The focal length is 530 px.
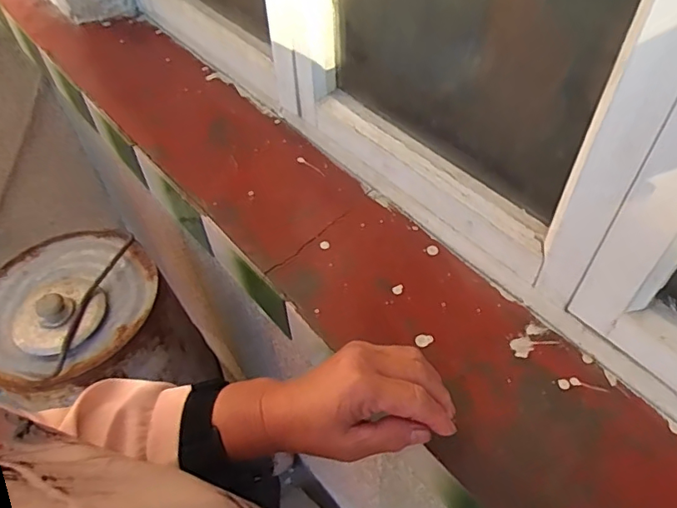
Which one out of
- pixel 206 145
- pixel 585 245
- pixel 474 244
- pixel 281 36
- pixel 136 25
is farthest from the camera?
pixel 136 25

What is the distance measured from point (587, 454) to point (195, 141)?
53.3 cm

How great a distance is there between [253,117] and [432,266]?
317mm

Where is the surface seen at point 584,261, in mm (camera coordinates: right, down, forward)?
(195, 6, 409)

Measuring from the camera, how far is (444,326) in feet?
1.582

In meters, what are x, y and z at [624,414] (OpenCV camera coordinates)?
(0.233, 0.130, 0.418)

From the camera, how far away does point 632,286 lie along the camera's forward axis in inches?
15.16

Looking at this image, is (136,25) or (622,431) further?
(136,25)

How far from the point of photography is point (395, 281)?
0.515 metres

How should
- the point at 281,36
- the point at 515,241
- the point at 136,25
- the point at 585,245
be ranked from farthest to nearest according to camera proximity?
the point at 136,25
the point at 281,36
the point at 515,241
the point at 585,245

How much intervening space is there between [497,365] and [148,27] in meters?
0.700

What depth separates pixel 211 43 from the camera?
2.350ft

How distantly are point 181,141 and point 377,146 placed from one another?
0.252 m

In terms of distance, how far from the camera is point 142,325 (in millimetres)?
796

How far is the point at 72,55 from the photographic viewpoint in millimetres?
783

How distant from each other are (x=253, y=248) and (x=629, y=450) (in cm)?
38.1

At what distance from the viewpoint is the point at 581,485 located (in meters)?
0.392

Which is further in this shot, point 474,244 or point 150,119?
point 150,119

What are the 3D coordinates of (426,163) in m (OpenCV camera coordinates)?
(0.086, -0.088, 0.514)

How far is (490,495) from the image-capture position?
0.392 meters

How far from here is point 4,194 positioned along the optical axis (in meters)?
1.282

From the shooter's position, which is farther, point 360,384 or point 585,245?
point 585,245

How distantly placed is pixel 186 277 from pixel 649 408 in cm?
97.3
